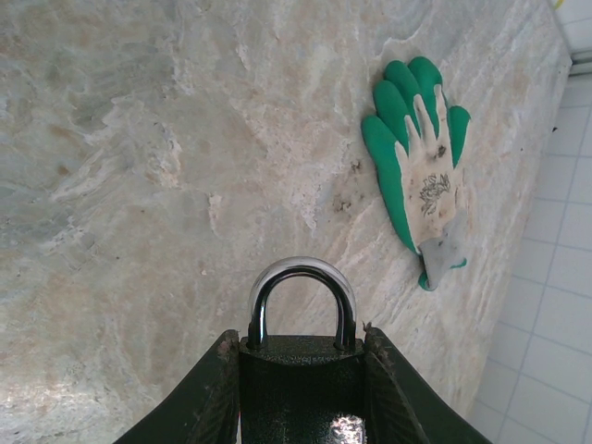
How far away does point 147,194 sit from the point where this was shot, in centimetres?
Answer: 19.2 cm.
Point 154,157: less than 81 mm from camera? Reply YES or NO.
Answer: NO.
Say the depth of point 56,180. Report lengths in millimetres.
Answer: 165 mm.
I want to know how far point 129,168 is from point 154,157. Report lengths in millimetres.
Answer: 14 mm.
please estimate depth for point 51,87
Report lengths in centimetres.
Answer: 15.9 cm.
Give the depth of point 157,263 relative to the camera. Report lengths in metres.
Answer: 0.201 m.
